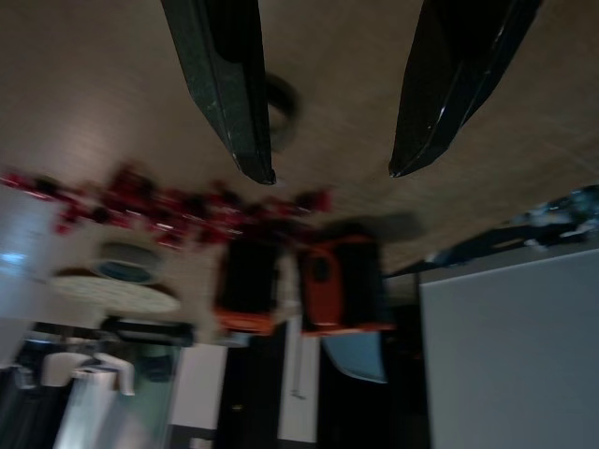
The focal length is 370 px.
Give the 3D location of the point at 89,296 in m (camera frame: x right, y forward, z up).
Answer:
(-0.347, 0.615, -0.111)

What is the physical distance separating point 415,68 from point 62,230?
1.270 ft

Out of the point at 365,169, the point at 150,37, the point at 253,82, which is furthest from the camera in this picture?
the point at 365,169

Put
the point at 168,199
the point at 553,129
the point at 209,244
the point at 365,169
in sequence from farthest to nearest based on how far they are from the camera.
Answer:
the point at 209,244, the point at 168,199, the point at 365,169, the point at 553,129

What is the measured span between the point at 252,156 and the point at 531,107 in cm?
19.2

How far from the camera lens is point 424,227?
1.141 feet

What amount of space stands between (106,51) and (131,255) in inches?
11.01

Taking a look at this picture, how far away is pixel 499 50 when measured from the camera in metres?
0.07

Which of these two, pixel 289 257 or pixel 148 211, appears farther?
pixel 289 257

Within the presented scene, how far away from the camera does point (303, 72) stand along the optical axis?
0.655ft

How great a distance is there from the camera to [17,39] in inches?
7.53

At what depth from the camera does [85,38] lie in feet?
0.62

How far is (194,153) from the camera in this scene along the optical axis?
0.27 m

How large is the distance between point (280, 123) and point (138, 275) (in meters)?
0.34

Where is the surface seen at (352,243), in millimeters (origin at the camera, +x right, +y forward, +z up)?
(44, 341, -14)

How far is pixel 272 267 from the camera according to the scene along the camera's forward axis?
1.207 feet

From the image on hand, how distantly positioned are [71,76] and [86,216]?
0.561ft

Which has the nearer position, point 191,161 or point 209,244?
point 191,161

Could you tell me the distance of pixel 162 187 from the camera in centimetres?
31.0

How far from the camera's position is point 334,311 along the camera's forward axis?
326 mm

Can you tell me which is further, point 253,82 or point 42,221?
point 42,221

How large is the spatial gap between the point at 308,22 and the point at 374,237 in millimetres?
233

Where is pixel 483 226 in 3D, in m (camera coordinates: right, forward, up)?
(0.162, 0.342, 0.001)
